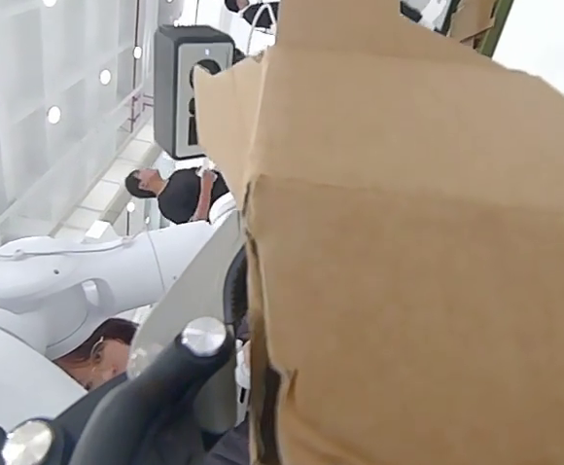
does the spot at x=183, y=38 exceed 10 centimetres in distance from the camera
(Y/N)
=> Y
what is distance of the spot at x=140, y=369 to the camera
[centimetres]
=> ~8.2 centimetres
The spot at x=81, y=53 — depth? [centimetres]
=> ~621.5 centimetres
